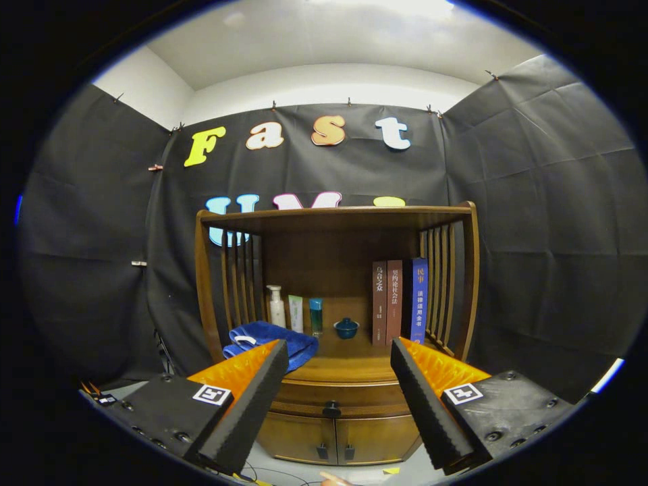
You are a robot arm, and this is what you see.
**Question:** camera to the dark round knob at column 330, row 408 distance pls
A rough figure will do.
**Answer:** 32 centimeters

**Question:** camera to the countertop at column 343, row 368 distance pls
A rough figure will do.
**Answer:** 42 centimeters

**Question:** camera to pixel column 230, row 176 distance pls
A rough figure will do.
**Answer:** 115 centimeters

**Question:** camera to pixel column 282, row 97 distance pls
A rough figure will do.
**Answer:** 125 centimeters

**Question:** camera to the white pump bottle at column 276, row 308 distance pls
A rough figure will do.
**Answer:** 63 centimeters

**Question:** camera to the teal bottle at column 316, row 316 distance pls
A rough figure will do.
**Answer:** 62 centimeters

